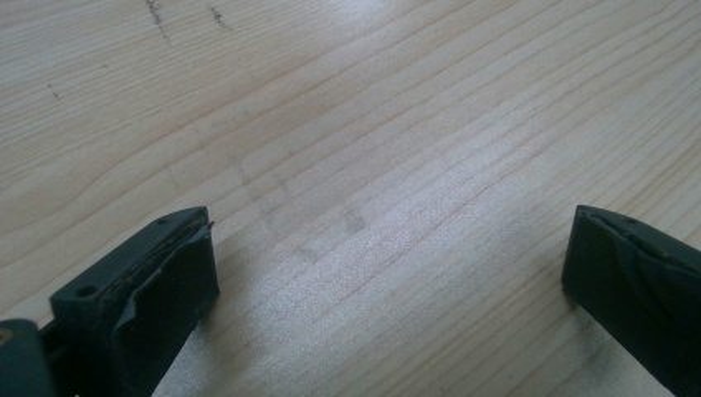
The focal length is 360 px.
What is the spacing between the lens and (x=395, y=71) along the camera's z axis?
0.419 feet

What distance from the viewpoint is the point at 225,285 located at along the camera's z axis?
0.097 metres

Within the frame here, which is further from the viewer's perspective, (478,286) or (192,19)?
(192,19)

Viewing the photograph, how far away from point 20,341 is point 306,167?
0.076m

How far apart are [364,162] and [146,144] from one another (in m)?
0.071

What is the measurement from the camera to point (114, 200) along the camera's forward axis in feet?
0.353

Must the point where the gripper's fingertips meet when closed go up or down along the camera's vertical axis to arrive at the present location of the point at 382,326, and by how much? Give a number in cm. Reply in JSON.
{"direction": "down", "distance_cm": 2.7}

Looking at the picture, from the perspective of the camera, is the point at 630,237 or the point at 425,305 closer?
the point at 630,237

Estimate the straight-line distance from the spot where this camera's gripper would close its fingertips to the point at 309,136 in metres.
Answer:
0.036

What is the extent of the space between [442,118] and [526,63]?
4.2cm

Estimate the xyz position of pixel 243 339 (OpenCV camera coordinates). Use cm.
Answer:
(-2.7, 3.6, 9.1)

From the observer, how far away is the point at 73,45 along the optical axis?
134 mm

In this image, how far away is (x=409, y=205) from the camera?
0.106 metres

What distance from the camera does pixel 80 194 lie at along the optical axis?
0.108 meters

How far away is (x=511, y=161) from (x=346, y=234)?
57 mm

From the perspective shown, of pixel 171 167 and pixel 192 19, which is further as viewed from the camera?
pixel 192 19

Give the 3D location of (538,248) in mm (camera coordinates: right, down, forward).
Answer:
(54, 15, 101)

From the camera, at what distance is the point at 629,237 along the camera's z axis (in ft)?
0.229

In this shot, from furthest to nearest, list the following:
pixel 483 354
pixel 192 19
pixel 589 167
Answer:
pixel 192 19 → pixel 589 167 → pixel 483 354

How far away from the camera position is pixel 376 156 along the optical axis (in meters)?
0.113

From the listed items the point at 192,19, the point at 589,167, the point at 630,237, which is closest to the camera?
the point at 630,237

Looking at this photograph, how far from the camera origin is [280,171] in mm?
111

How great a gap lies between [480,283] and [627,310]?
3.3 centimetres

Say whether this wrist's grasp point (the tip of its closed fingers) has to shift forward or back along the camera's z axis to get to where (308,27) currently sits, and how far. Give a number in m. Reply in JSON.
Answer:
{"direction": "forward", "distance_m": 0.025}

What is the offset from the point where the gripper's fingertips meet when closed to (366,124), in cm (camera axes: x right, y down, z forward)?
(-0.5, -3.1, 0.6)

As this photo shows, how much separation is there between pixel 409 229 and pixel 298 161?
40 millimetres

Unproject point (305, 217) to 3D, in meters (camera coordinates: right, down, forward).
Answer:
(-0.013, 0.006, 0.105)
